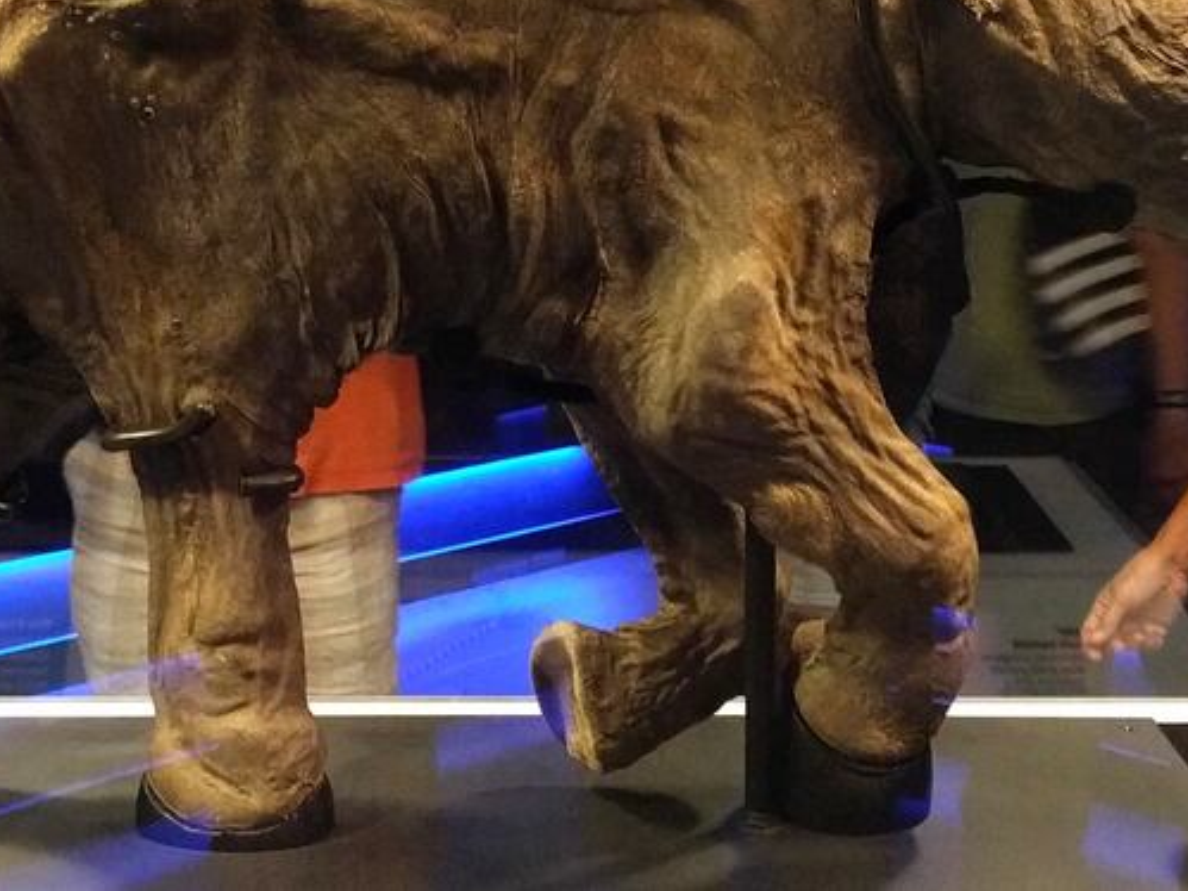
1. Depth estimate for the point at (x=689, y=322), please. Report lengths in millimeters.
The camera is 2251mm from the point at (x=689, y=322).
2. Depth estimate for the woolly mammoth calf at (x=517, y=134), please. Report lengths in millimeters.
The camera is 2305mm from the woolly mammoth calf at (x=517, y=134).
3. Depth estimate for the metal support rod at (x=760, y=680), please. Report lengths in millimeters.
The camera is 2459mm from the metal support rod at (x=760, y=680).
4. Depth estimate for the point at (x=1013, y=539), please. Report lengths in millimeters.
The camera is 3117mm from the point at (x=1013, y=539).
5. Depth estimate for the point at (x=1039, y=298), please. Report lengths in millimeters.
The camera is 2870mm from the point at (x=1039, y=298).
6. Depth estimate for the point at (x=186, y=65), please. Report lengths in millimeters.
The camera is 2248mm from the point at (x=186, y=65).
